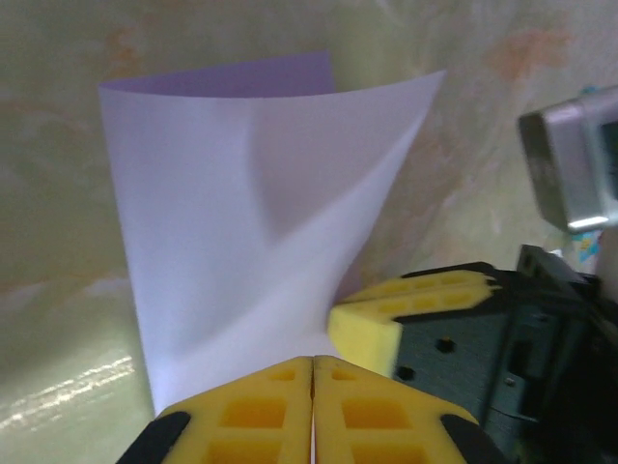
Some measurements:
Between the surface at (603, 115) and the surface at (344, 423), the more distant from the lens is the surface at (603, 115).
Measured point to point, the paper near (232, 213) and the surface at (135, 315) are 4 centimeters apart.
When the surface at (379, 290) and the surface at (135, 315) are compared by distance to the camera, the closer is the surface at (135, 315).
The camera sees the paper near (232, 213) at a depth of 12 centimeters.
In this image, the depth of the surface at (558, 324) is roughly 12 centimeters.
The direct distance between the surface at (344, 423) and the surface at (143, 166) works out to 8 centimeters.
